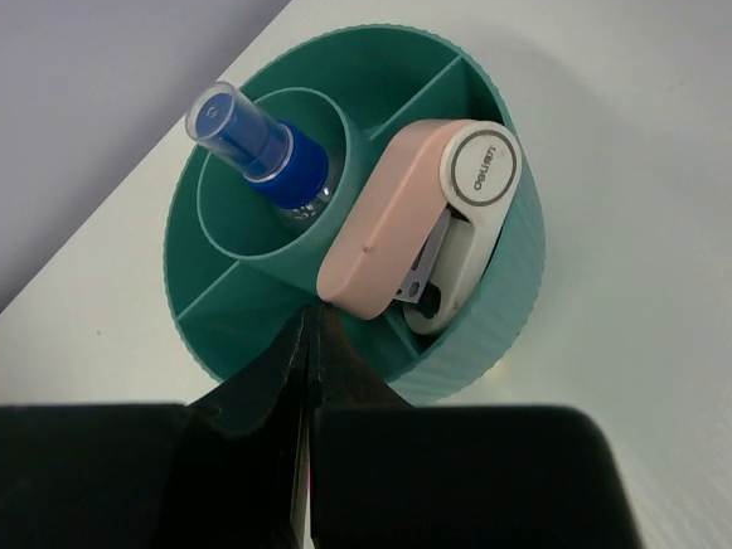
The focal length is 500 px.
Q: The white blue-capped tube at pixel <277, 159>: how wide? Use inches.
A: 0.7 inches
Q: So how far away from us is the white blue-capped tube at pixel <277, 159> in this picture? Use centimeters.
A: 13.8 centimeters
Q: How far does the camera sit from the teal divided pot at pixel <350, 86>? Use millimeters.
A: 215 millimeters
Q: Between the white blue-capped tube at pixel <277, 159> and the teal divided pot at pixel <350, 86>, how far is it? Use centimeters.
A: 9.2 centimeters
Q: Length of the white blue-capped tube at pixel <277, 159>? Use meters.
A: 0.047 meters
